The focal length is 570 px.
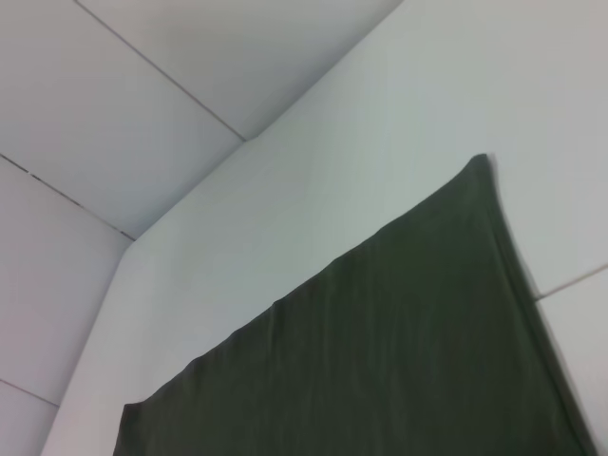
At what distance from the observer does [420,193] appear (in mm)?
505

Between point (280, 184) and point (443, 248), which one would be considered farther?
point (280, 184)

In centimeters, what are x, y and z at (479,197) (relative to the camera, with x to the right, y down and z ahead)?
(12.9, -2.5, 44.0)

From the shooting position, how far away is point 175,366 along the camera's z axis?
69.3 centimetres

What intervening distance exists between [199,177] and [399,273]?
0.674m

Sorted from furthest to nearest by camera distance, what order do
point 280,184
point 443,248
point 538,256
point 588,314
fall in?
point 280,184, point 443,248, point 538,256, point 588,314

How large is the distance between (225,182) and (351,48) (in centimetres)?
29.4

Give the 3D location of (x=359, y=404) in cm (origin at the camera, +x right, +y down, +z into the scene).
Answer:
(3.6, 12.5, 41.3)

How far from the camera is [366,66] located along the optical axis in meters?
0.771

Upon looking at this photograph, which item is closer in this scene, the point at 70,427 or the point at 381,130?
the point at 381,130

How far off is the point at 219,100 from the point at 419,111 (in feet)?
1.446

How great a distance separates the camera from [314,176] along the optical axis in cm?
69.8

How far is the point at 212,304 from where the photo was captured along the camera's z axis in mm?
714

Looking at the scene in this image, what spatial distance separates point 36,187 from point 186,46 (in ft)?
1.522

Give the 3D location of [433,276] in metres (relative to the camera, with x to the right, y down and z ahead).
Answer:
(0.093, 0.035, 0.429)

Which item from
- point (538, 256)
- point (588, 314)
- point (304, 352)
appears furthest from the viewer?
point (304, 352)

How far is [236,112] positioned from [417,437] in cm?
69.9

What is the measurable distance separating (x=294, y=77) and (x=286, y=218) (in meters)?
0.295

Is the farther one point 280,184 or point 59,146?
point 59,146

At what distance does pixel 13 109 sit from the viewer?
40.18 inches

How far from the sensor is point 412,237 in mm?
476

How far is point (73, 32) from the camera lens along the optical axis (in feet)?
2.912

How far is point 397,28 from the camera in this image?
76.3 cm
